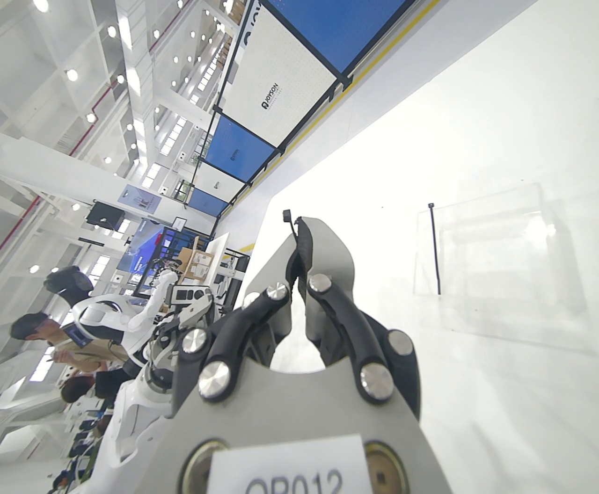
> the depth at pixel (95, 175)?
about 4.18 m
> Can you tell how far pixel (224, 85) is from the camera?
about 2.53 m
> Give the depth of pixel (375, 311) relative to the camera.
about 0.28 m
